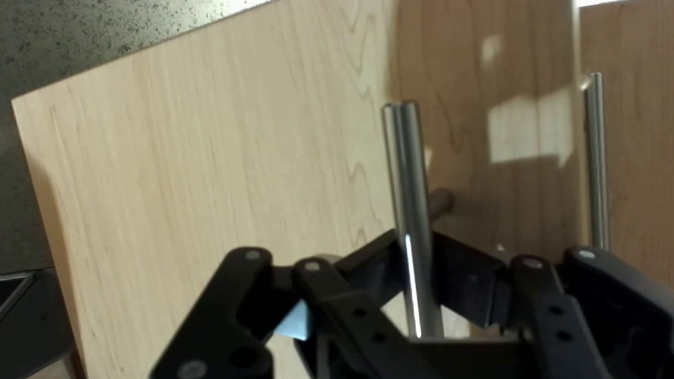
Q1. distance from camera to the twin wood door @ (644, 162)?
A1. The depth is 36 cm.

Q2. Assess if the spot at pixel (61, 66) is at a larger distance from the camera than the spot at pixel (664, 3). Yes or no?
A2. yes

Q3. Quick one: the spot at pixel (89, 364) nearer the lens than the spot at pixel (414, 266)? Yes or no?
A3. no

